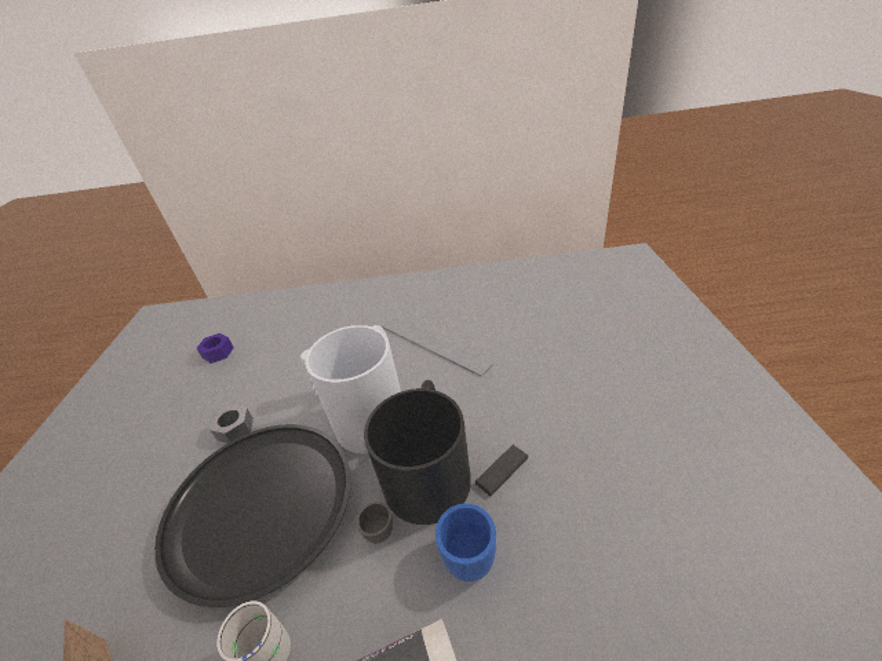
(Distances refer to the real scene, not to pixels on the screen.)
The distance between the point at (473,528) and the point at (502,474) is 0.060 m.
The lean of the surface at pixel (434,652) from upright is 72°.
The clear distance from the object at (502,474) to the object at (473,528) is 0.033 m.
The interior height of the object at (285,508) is 0.011 m.
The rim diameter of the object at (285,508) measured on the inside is 0.173 m.
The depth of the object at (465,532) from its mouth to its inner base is 0.038 m.
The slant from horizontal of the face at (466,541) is 1°.
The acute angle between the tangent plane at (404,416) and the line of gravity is 0°.
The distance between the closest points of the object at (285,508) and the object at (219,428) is 0.011 m.
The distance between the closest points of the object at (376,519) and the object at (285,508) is 0.015 m.
